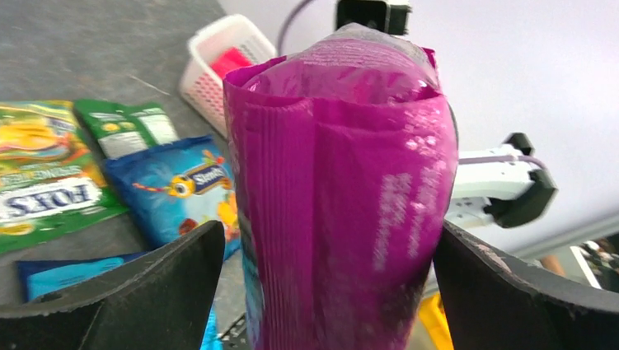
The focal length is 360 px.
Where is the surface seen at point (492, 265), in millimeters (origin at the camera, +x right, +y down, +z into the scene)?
(47, 23, 89)

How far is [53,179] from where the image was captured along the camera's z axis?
398mm

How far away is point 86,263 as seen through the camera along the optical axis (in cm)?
37.8

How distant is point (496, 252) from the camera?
98 millimetres

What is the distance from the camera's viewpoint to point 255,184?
10.8 centimetres

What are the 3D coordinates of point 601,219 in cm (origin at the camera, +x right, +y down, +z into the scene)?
(62.7, 9.6, 72.3)

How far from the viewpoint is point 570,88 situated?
68.9 cm

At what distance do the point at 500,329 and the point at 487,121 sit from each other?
78.9 centimetres

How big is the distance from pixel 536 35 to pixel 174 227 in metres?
0.76

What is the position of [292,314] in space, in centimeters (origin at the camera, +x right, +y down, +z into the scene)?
(-0.6, 4.7, 12.0)

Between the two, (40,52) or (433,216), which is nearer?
(433,216)

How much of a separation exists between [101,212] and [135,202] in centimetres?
3.7

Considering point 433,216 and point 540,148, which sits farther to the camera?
point 540,148

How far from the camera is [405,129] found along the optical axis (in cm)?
9.6

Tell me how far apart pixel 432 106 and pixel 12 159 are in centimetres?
43.9

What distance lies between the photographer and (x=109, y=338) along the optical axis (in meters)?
0.07

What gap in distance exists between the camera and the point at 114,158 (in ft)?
1.46

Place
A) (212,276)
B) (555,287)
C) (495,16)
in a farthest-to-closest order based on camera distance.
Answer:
(495,16)
(212,276)
(555,287)

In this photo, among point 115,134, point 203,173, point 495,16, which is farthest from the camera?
point 495,16

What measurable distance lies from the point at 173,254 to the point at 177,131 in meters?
0.54

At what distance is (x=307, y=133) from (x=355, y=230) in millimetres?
32

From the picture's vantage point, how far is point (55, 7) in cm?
54.2

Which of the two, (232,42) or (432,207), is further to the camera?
(232,42)
